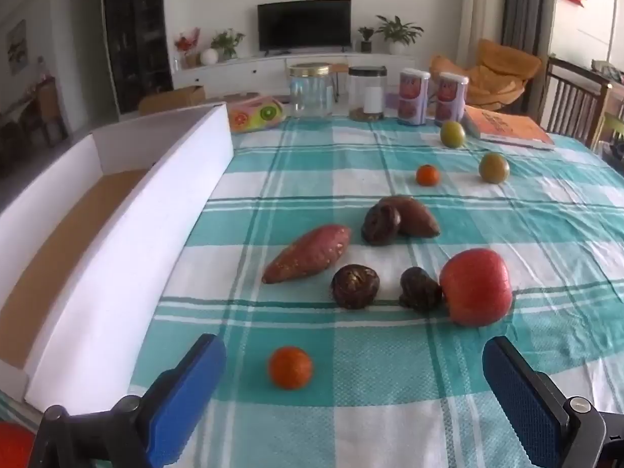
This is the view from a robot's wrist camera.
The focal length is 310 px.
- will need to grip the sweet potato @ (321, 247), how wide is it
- 3.7cm.
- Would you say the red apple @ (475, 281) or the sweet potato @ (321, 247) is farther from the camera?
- The sweet potato.
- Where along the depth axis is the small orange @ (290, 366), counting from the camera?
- 20.5cm.
